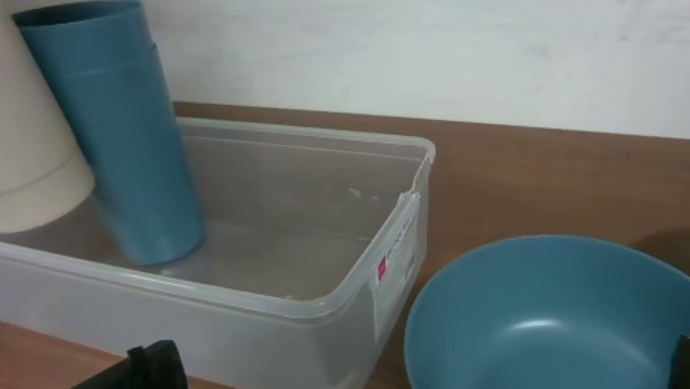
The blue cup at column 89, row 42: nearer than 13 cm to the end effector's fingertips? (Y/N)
N
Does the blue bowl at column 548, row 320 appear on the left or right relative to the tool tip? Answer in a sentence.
The blue bowl at column 548, row 320 is positioned to the gripper's right.
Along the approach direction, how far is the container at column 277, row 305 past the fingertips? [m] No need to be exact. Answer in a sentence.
Moving straight along its axis, the tool tip reaches the level of the container at column 277, row 305 after 0.11 m.
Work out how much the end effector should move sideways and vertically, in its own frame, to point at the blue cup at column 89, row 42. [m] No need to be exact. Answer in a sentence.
To center the blue cup at column 89, row 42 on the tool axis, the gripper moves 0.21 m left and 0.03 m up.
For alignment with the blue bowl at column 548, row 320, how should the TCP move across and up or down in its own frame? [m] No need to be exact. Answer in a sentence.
In gripper coordinates, pointing the fingers straight at the blue bowl at column 548, row 320 calls for a shift of 0.09 m right and 0.14 m down.
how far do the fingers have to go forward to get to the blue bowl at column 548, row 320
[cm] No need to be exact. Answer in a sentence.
Ignoring sideways offset, the blue bowl at column 548, row 320 is ahead of the fingertips along the gripper's pointing direction by 18 cm.
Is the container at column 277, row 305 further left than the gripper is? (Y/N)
Y
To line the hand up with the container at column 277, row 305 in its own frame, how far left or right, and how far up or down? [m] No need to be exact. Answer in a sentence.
The in-plane displacement from the gripper axis to the container at column 277, row 305 amounts to 0.07 m left and 0.07 m down.
